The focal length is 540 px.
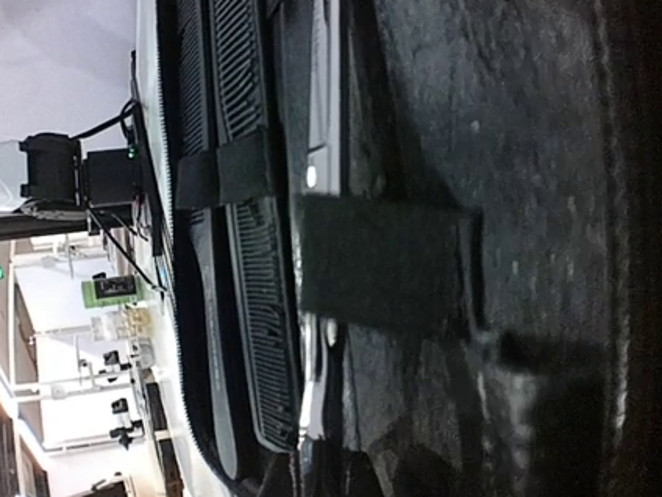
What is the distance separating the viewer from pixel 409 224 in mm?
79

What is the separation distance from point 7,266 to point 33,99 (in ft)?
14.094

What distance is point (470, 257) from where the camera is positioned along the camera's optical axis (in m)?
0.071

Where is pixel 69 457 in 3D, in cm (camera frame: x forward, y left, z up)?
(399.5, 222.0, -183.1)

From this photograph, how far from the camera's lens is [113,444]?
413.2 cm

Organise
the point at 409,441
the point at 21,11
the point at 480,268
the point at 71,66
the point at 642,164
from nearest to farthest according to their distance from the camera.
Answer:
the point at 642,164 < the point at 480,268 < the point at 409,441 < the point at 21,11 < the point at 71,66

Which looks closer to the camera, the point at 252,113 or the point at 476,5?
the point at 476,5

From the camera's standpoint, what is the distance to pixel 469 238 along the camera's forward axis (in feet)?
0.234

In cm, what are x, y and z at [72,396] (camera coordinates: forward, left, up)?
(367.7, 196.4, -116.3)

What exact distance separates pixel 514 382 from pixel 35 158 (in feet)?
1.727

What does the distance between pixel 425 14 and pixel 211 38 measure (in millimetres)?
114

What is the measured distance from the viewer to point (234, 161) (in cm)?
15.5

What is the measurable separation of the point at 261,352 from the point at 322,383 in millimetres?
69

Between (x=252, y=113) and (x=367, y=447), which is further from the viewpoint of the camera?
(x=252, y=113)

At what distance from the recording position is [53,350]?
4.014 meters

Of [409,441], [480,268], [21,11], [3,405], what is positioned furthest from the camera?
[3,405]

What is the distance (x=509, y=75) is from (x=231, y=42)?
0.370 ft

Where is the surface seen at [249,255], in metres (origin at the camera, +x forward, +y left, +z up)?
(0.155, 0.024, -0.002)

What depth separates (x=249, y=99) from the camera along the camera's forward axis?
0.468ft

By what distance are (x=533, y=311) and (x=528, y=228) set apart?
0.010m

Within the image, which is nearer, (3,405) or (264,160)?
(264,160)

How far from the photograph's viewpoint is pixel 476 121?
6.7cm

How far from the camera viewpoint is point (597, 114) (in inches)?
1.96
